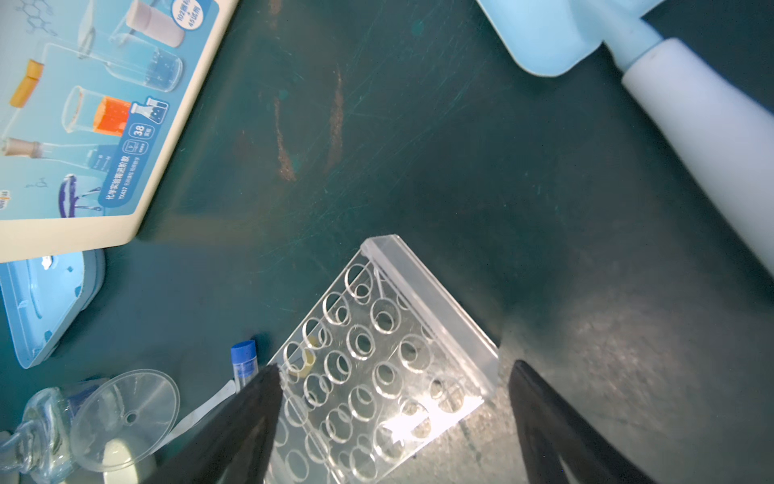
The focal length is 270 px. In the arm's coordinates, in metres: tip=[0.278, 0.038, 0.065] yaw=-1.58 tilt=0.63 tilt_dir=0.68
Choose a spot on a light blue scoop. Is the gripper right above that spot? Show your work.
Light blue scoop: at (549, 32)
Where the gripper would land: (431, 320)
Gap right in the picture ~ 0.056 m
Gap up in the picture ~ 0.126 m
Picture right, in the arm's axes = (cos(yaw), sin(yaw)) = (cos(-1.58), sin(-1.58)) = (-0.009, -1.000)
Picture up, in the arm's axes = (-sin(yaw), cos(yaw)) = (1.000, -0.009)
Move = gap right * picture right + gap up * picture up = 0.056 * (-0.009, -1.000) + 0.126 * (1.000, -0.009) = (0.125, -0.057) m
Goal = tip + move = (0.278, 0.038) + (0.125, -0.057) = (0.403, -0.019) m
Distance to move = sqrt(0.125**2 + (-0.057)**2) = 0.137 m
Lined up (within 0.02 m)? 0.137 >= 0.02, so no
